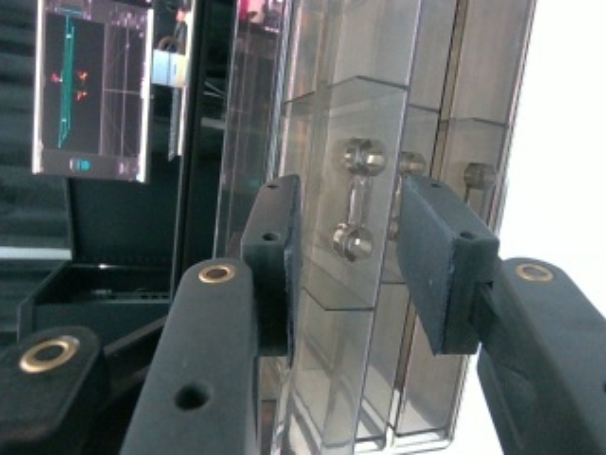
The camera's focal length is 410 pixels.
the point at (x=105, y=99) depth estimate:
131.1 centimetres.
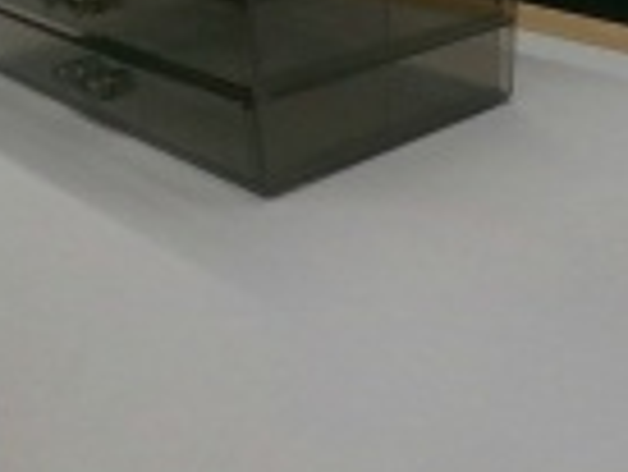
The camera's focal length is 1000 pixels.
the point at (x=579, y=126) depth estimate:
40.6 centimetres.
